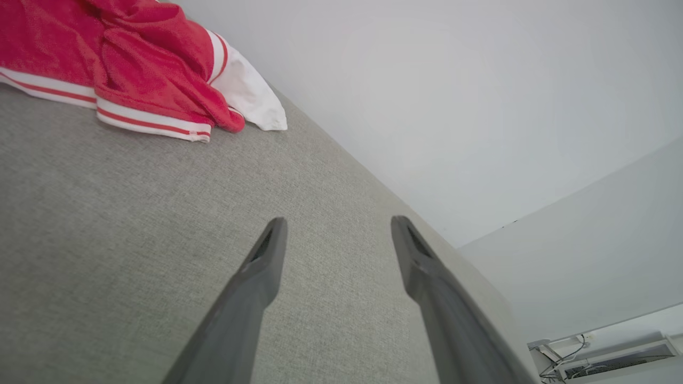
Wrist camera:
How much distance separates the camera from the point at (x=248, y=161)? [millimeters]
253 mm, roughly.
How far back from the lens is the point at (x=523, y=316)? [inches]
Somewhere near 47.7 in.
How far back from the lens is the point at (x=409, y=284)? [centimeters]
Around 8.3 cm.
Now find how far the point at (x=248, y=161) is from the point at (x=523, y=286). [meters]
Around 1.275 m, point to point.
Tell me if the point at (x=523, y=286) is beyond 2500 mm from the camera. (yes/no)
no
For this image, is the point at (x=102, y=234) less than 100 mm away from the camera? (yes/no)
no
